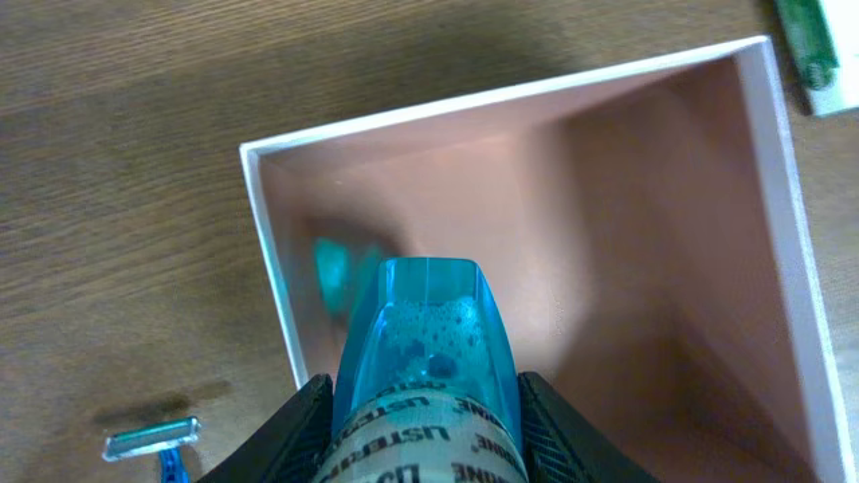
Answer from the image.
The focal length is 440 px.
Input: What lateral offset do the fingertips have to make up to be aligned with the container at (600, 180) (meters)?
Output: Around 0.099 meters right.
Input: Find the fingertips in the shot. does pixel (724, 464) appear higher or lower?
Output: In the shot, pixel (724, 464) appears lower than the fingertips.
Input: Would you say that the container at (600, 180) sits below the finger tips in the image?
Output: No.
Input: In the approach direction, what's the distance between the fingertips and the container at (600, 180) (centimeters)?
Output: Still 17.1 centimeters.
